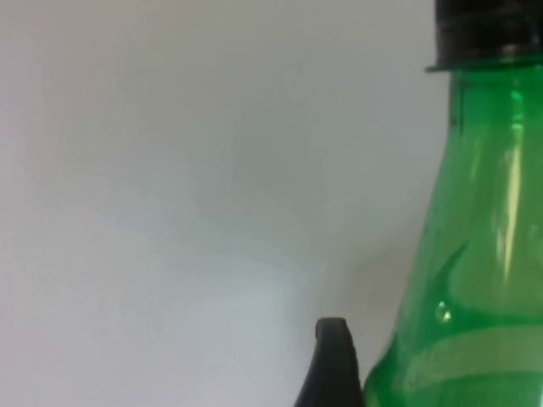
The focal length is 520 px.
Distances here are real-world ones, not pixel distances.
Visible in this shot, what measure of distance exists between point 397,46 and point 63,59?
86mm

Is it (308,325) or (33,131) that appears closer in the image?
(33,131)

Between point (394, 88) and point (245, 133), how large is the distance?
4.2 centimetres

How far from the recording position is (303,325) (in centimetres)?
15.7

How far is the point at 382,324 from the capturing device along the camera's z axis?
15.9cm

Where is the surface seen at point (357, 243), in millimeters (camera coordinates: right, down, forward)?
(24, 9, 152)

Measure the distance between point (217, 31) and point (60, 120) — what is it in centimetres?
4.7

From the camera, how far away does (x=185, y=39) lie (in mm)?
133

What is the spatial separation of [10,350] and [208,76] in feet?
0.32

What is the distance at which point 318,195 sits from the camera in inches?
5.78

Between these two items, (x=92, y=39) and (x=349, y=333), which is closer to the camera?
(x=349, y=333)

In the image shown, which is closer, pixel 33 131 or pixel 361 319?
pixel 33 131

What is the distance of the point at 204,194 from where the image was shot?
0.473 feet

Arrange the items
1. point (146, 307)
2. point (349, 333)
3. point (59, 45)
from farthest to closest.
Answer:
point (146, 307) → point (59, 45) → point (349, 333)

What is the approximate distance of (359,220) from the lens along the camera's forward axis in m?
0.15

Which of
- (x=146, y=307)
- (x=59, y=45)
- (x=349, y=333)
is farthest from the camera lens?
(x=146, y=307)

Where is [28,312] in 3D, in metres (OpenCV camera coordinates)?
(-0.070, 0.028, 0.149)

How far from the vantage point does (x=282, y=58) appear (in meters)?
0.14

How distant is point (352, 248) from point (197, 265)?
1.79 inches

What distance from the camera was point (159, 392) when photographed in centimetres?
15.9

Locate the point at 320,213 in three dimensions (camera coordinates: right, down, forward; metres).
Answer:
(0.013, 0.000, 0.148)

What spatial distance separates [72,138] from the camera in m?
0.14

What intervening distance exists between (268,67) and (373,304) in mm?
76
